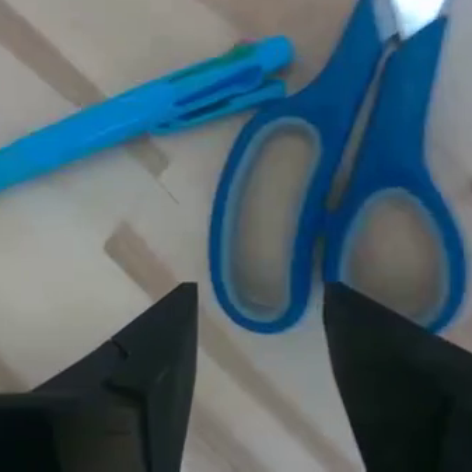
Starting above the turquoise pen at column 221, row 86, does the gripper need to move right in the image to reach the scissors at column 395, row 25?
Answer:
Yes.
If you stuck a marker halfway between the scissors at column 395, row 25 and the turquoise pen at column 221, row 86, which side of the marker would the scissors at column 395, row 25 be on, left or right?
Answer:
Right.
